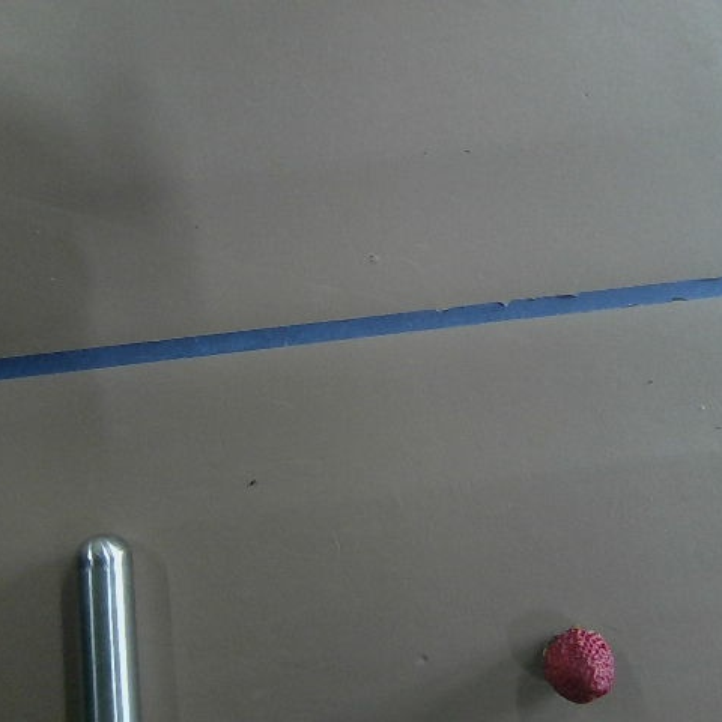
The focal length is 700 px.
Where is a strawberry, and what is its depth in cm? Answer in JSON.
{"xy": [579, 664], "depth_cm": 30.6}
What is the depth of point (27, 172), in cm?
32.9
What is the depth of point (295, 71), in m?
0.341
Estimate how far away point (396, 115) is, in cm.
34.3
